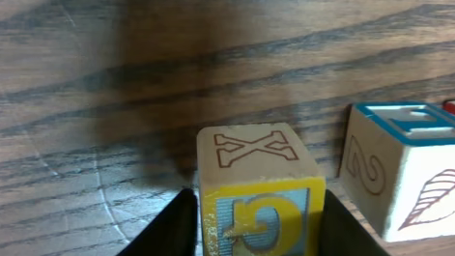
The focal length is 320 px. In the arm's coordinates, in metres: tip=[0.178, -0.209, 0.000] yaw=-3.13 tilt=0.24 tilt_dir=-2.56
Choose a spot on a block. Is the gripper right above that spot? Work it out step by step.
Block: at (263, 184)
Spot straight below the gripper: (249, 206)
Offset right in the image ≈ -0.001 m
Offset up in the image ≈ 0.019 m
Image right, in the arm's axes = (cos(yaw), sin(yaw)) = (cos(-3.13), sin(-3.13)) = (-1.000, -0.012)
Image up, in the arm's axes = (-sin(yaw), cos(yaw)) = (0.012, -1.000)
Move = offset right × image right + offset up × image up = -0.001 × (-1.000, -0.012) + 0.019 × (0.012, -1.000) = (0.001, -0.019) m
Target = tip + move = (0.178, -0.209) + (0.001, -0.019) = (0.179, -0.228) m
Distance to move = √(0.001² + (-0.019)²) = 0.019 m
Lined up (within 0.02 m)? 0.019 < 0.02, so yes
